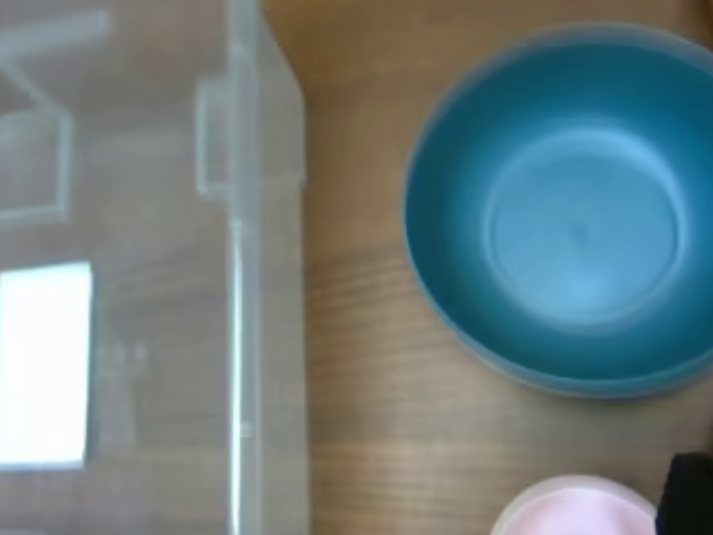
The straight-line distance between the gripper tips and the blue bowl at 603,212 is 32.8 cm.
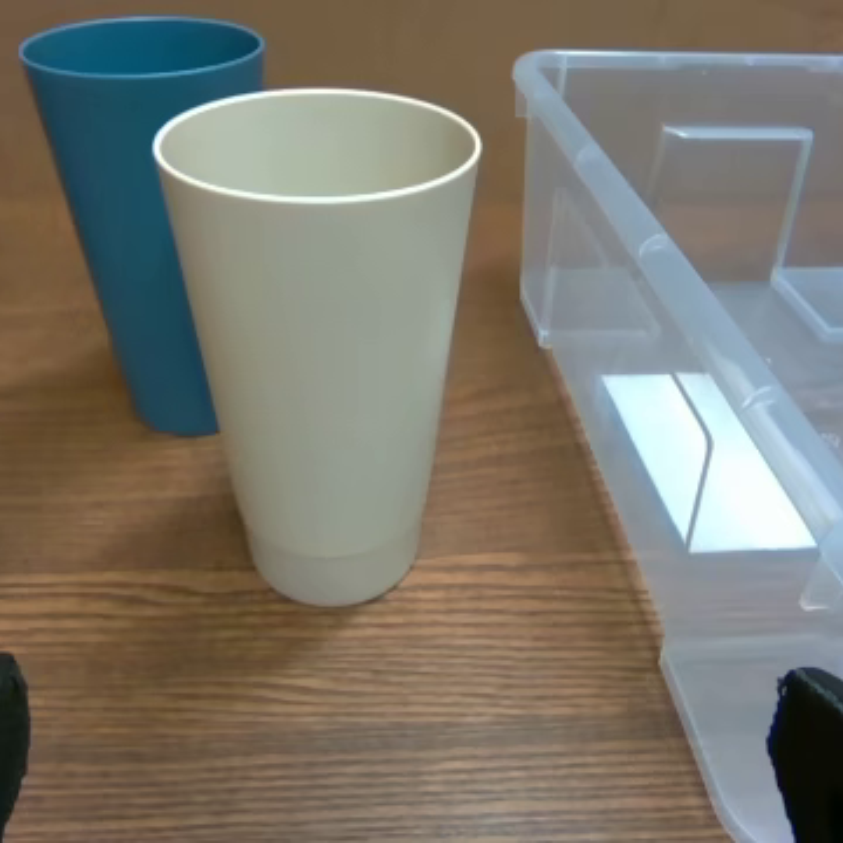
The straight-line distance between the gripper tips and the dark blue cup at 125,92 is 23.8 cm.
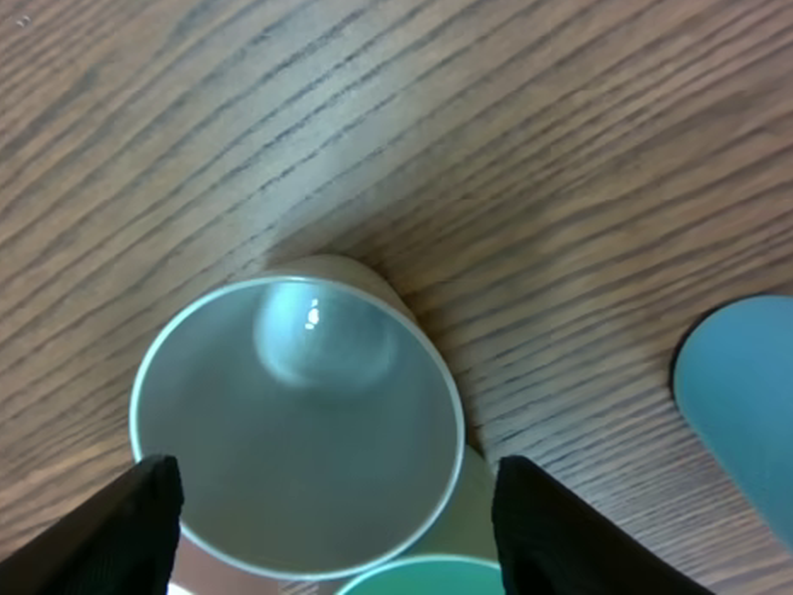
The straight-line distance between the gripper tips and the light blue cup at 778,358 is 13.6 cm.
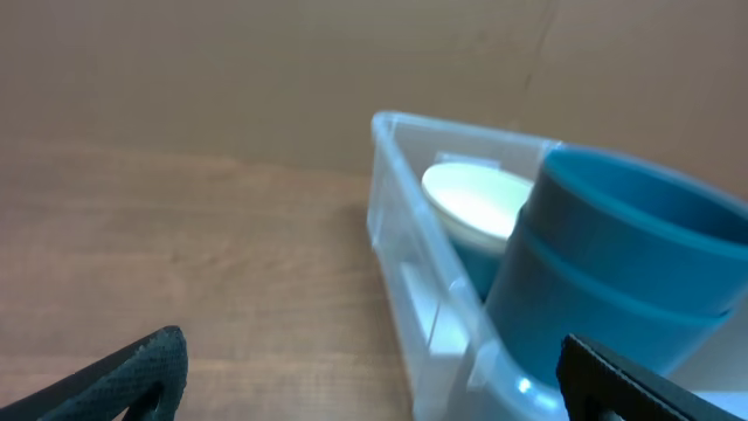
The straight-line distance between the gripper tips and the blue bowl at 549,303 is 10.4 cm.
